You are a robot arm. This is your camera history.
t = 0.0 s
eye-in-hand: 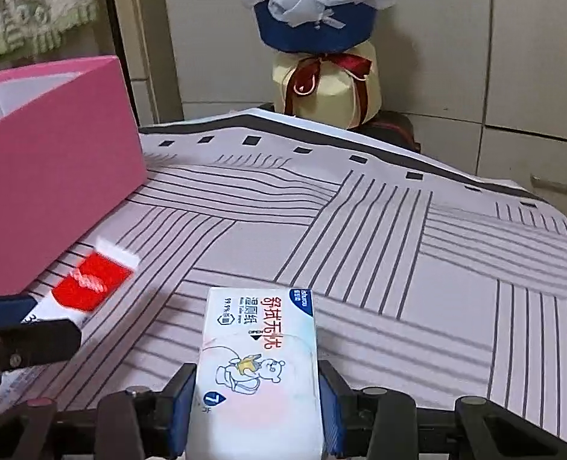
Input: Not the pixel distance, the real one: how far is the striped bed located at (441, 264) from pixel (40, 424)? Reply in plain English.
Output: My estimate is 25.1 cm.
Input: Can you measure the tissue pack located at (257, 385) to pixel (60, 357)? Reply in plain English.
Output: approx 9.1 cm
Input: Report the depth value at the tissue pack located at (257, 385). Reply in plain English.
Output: It's 12.9 cm away.
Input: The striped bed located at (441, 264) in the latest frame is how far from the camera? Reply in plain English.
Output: Roughly 27.4 cm from the viewpoint.
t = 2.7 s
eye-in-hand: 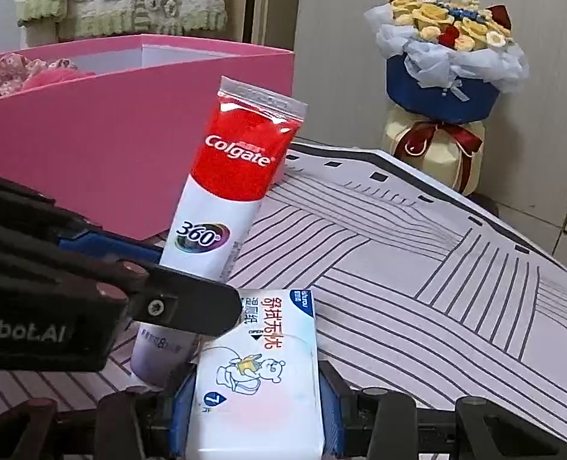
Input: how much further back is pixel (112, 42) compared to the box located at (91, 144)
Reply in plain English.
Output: 19.1 cm more distance.
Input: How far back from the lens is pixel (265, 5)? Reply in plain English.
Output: Roughly 114.4 cm from the viewpoint.
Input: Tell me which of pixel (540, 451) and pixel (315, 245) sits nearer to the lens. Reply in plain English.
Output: Pixel (540, 451) is closer to the camera.
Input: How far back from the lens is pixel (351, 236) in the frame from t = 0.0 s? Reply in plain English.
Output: 29.7 cm from the camera.
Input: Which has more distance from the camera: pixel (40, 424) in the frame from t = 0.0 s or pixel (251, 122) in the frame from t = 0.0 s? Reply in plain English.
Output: Pixel (251, 122) in the frame from t = 0.0 s is farther.
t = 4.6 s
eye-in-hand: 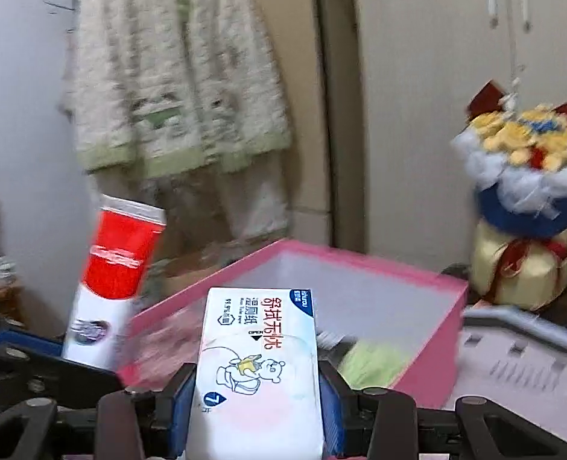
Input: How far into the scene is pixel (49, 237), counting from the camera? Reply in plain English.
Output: The camera is 145.8 cm from pixel (49, 237).
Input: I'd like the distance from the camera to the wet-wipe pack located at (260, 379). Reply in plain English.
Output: Roughly 13.2 cm from the viewpoint.
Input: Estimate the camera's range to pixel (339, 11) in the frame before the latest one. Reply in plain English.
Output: 94.0 cm, roughly.
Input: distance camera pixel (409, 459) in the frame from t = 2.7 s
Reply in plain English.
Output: Pixel (409, 459) in the frame from t = 2.7 s sits about 6.7 cm away.
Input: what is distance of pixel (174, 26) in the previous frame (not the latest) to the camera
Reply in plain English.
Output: Roughly 108.9 cm from the viewpoint.
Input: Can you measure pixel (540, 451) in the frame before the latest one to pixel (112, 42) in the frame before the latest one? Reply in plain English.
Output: I get 47.3 cm.
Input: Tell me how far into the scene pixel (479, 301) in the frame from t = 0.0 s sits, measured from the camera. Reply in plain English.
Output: It's roughly 24.6 cm from the lens.
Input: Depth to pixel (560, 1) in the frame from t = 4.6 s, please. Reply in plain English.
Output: Estimated at 70.4 cm.
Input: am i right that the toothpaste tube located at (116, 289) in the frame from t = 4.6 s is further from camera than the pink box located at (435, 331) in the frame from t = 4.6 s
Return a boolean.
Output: False
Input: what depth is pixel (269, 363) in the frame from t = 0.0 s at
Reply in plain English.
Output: Looks like 13.6 cm.
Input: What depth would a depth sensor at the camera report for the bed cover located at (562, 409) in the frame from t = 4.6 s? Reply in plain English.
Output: About 34.1 cm from the camera.
